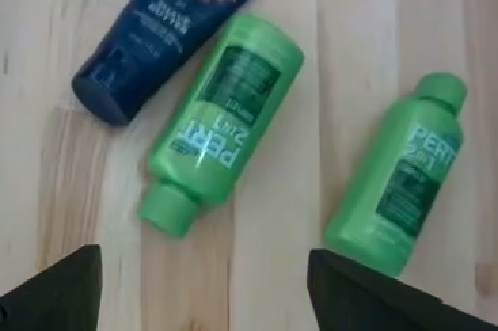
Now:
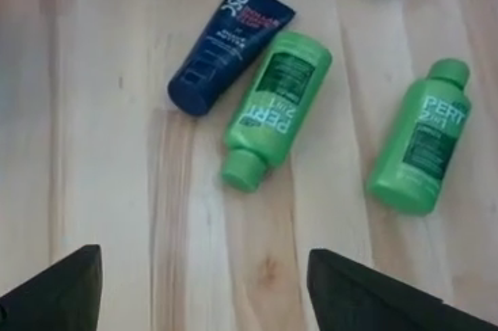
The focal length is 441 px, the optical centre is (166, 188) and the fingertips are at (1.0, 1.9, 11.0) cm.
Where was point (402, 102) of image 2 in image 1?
[381, 122]
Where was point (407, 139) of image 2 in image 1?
[385, 180]
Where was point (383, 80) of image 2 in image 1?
[361, 89]
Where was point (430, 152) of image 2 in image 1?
[410, 201]
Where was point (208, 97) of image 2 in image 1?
[129, 102]
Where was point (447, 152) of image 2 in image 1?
[427, 201]
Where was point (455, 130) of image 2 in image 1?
[441, 173]
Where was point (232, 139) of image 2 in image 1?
[158, 167]
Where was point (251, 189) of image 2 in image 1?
[177, 235]
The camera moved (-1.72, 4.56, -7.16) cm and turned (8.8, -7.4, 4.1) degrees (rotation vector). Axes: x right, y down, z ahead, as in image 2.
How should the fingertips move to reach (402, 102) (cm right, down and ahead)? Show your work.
In image 1: (381, 122)
Lens distortion: small
Without the rotation = (381, 122) rotated by (-8.8, 7.4, -4.1) degrees = (450, 170)
Disparity in y = 170 − 102 = 68 px
Pixels from centre = 170 − 188 = -18 px
Depth = (focal length × move down − pixels from centre × move ahead) ÷ disparity = (441 × 4.56 − (-18) × (-7.16)) ÷ 68 = (2010.96 − 128.88) ÷ 68 = 1882.08 ÷ 68 = 27.7 cm
Right of the camera = (x − centre x) × depth ÷ focal length = (402 − 166) × 27.7 ÷ 441 = 14.8 cm
Down from the camera = (y − centre y) × depth ÷ focal length = (102 − 188) × 27.7 ÷ 441 = -5.4 cm
Offset = (right, down, depth) − fingertips = (14.8, -5.4, 27.7) − (1.0, 1.9, 11.0) = (13.8, -7.3, 16.7) cm
Between the fingers? no
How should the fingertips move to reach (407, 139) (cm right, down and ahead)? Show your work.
In image 1: (385, 180)
Lens distortion: small
Without the rotation = (385, 180) rotated by (-8.8, 7.4, -4.1) degrees = (464, 231)
Disparity in y = 231 − 139 = 92 px
Pixels from centre = 231 − 188 = 43 px
Depth = (focal length × move down − pixels from centre × move ahead) ÷ disparity = (441 × 4.56 − 43 × (-7.16)) ÷ 92 = (2010.96 − (-307.88)) ÷ 92 = 2318.84 ÷ 92 = 25.2 cm
Right of the camera ≈ 13.9 cm
Down from the camera ≈ -2.9 cm
Offset = (right, down, depth) − fingertips = (13.9, -2.9, 25.2) − (1.0, 1.9, 11.0) = (12.9, -4.8, 14.2) cm
Between the fingers? no
